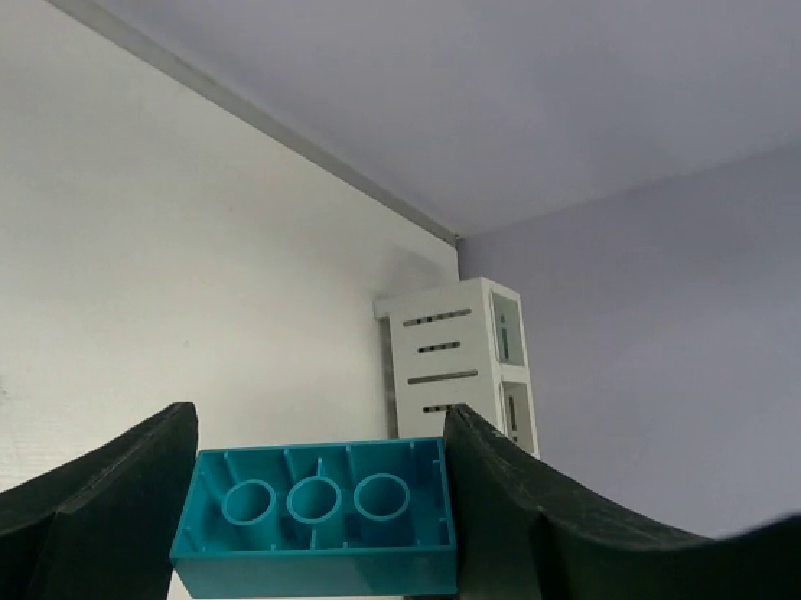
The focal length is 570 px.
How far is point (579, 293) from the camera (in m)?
0.766
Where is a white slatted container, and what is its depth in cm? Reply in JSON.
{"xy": [456, 333], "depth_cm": 56.2}
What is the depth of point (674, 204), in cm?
70.8
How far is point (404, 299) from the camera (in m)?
0.604
